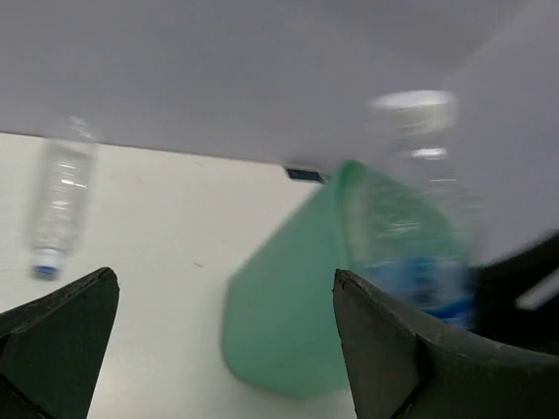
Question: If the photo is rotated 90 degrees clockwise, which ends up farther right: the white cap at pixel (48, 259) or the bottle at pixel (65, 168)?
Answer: the bottle

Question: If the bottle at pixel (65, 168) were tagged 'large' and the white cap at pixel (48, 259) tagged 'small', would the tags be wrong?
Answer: no

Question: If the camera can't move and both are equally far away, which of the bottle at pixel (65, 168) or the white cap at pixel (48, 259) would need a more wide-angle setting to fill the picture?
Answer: the bottle

